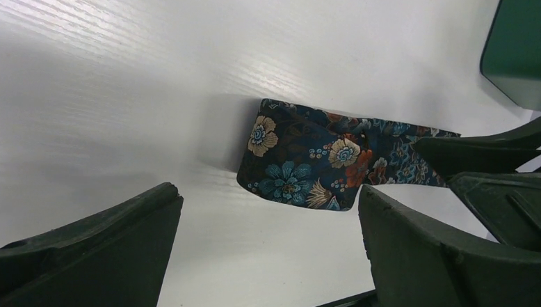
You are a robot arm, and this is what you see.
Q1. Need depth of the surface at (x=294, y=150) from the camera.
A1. 17.4 cm

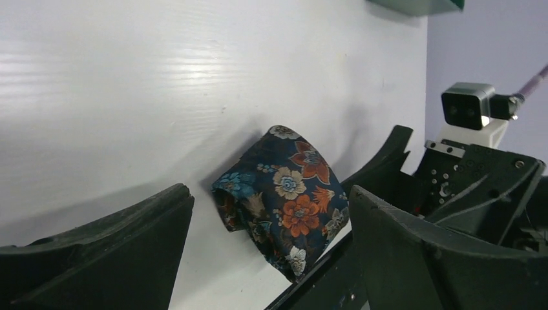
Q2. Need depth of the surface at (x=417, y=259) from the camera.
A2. 7.3 cm

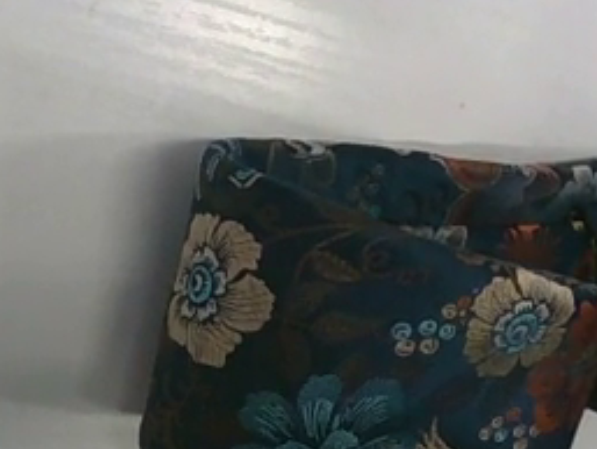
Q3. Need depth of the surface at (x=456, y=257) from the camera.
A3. 16.5 cm

